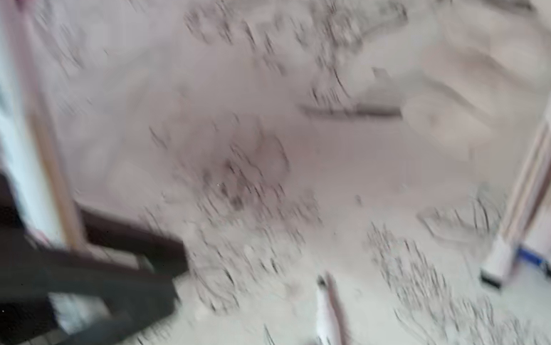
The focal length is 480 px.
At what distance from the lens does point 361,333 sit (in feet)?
0.880

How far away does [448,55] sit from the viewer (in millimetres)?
287

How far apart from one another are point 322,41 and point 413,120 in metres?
0.098

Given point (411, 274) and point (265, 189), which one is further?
point (265, 189)

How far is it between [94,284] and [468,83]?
0.721ft

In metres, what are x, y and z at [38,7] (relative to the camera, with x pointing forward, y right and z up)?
(0.573, -0.247, 0.161)

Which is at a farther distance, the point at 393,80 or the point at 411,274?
the point at 393,80

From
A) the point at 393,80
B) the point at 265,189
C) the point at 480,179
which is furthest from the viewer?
the point at 265,189

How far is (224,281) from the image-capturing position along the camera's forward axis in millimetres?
331

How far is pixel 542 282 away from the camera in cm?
22.5

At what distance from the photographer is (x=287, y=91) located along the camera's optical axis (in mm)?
355

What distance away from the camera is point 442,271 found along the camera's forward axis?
254 mm

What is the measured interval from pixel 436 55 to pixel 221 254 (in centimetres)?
18.9

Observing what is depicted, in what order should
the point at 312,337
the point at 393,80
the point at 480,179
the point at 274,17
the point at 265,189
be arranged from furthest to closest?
the point at 274,17
the point at 265,189
the point at 393,80
the point at 312,337
the point at 480,179

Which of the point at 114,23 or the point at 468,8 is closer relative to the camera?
the point at 468,8

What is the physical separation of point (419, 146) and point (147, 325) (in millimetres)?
190

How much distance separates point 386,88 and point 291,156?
77mm

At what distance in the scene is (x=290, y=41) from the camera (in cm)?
36.7

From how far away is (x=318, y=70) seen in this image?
1.133 ft

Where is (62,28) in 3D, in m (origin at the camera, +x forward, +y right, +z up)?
(0.536, -0.210, 0.132)

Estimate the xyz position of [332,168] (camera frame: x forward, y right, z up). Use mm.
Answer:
(314, 39, 2)

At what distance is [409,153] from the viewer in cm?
28.7

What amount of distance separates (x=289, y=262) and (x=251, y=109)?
4.56 inches
